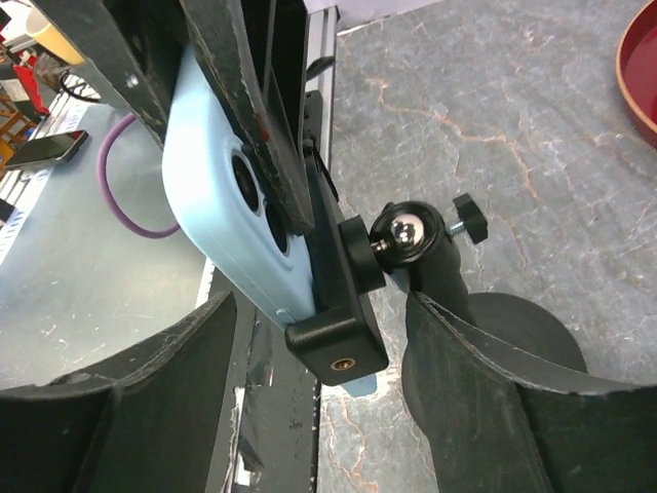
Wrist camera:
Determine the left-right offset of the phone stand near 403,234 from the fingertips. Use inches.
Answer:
It's 1.1 in right.
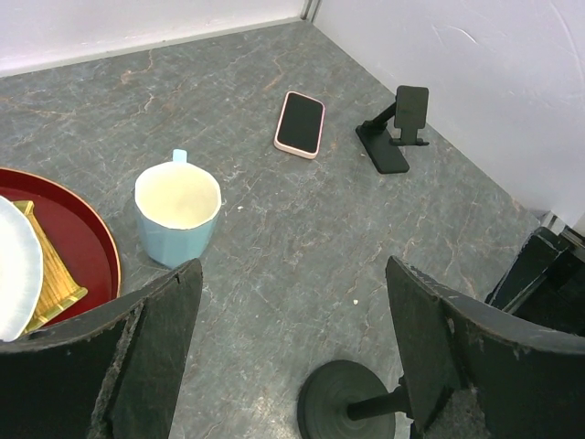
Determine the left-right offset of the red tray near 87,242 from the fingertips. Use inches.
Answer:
It's 9.4 in left.
